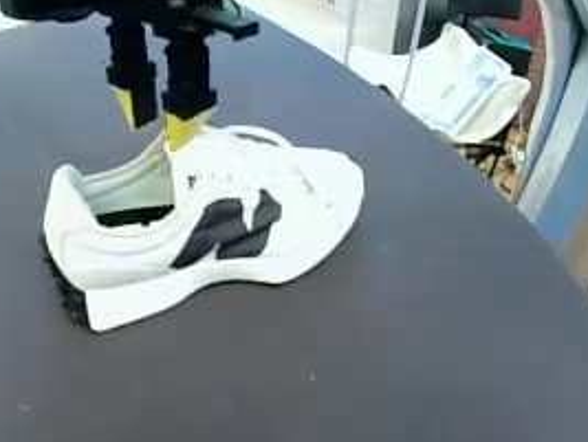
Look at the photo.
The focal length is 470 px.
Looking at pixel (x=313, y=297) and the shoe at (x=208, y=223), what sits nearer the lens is the shoe at (x=208, y=223).
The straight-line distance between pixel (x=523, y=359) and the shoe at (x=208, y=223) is 30 cm.
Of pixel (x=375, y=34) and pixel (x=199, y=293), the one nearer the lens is pixel (x=199, y=293).
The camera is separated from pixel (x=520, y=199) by 91 cm.
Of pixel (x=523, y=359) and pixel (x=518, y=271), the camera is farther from pixel (x=518, y=271).
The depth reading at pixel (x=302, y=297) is 39 cm.
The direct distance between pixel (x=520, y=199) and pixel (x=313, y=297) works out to 72 cm.
